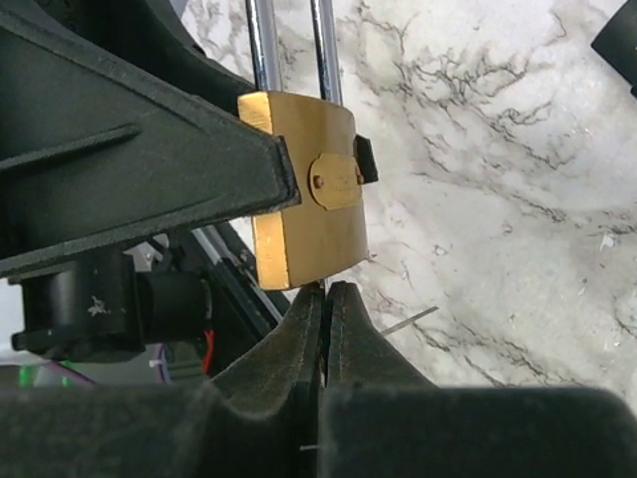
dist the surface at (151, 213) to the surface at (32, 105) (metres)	0.04
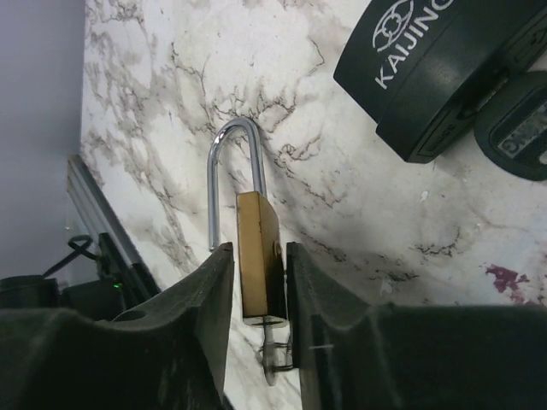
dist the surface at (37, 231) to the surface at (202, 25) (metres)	0.55
